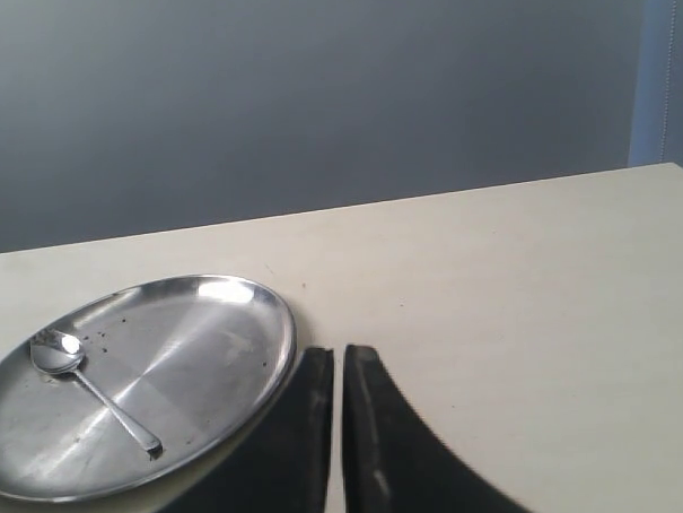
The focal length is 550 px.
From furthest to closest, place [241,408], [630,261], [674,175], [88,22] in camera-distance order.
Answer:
[88,22], [674,175], [630,261], [241,408]

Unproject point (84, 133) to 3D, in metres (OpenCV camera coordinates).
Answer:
(-0.420, -0.200, 0.909)

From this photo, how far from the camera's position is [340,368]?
0.355 feet

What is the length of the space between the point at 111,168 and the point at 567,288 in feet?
2.532

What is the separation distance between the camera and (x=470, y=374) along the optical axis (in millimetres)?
392

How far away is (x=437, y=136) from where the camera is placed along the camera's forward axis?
0.915m

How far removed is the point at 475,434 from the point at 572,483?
5.8 cm

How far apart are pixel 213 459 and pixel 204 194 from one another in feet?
2.205

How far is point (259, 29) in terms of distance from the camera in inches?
32.48

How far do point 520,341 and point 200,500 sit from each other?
379 millimetres

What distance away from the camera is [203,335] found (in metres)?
0.476

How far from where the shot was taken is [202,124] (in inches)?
35.57

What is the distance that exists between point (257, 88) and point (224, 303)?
478 millimetres

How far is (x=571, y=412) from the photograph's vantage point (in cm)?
35.2

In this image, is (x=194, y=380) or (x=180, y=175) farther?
(x=180, y=175)

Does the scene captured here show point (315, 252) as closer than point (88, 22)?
Yes

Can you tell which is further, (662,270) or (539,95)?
(539,95)

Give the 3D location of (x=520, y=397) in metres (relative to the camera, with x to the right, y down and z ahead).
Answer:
(0.117, 0.091, 0.368)

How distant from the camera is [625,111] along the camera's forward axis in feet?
2.943

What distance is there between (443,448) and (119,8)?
0.893 m

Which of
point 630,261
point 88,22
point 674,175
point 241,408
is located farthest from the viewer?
point 88,22

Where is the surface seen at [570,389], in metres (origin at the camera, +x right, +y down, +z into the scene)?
(0.149, 0.086, 0.368)

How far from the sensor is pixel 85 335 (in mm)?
504
